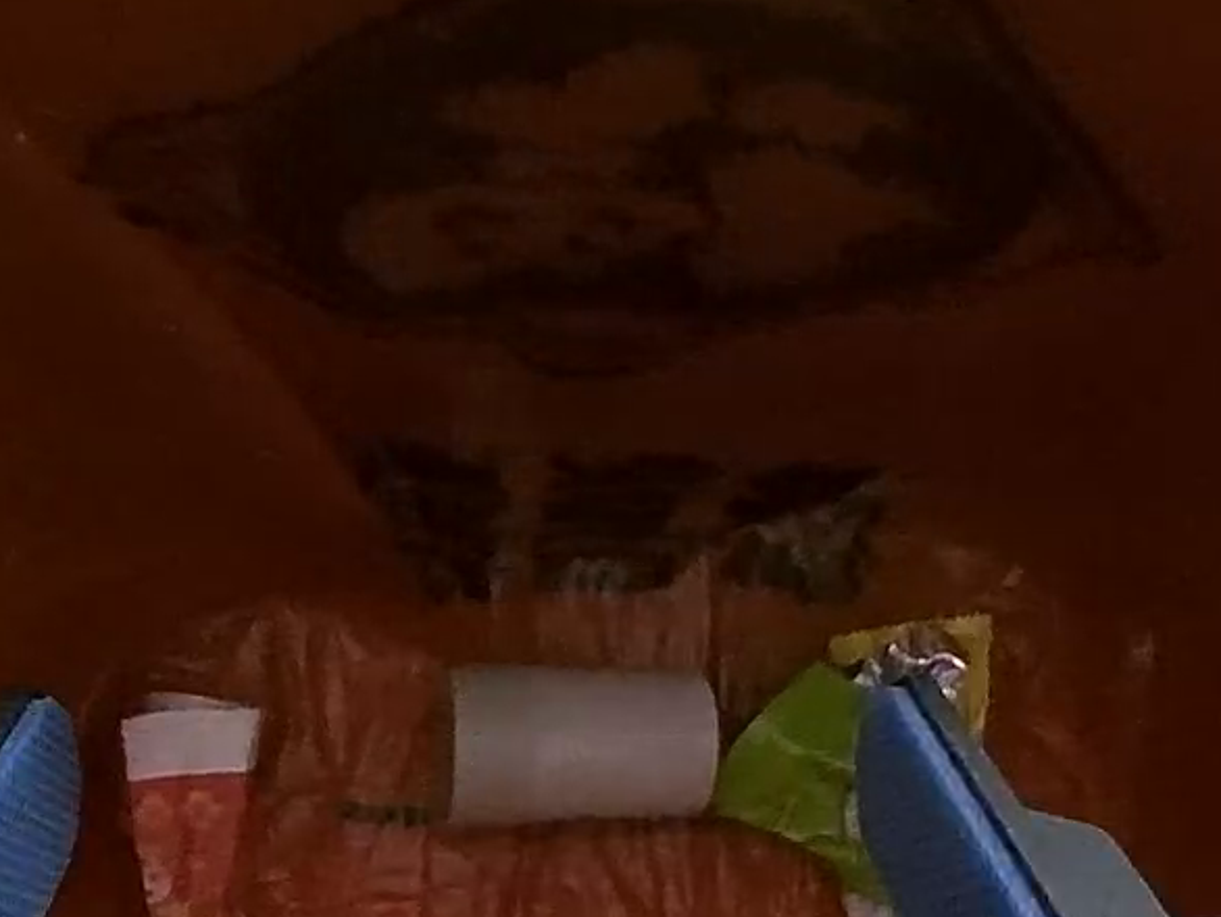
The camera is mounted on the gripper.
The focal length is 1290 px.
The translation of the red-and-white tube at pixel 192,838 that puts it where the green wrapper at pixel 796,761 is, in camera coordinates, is 0.169 m to the right, 0.015 m up and 0.023 m forward.
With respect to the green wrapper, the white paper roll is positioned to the left in the frame.
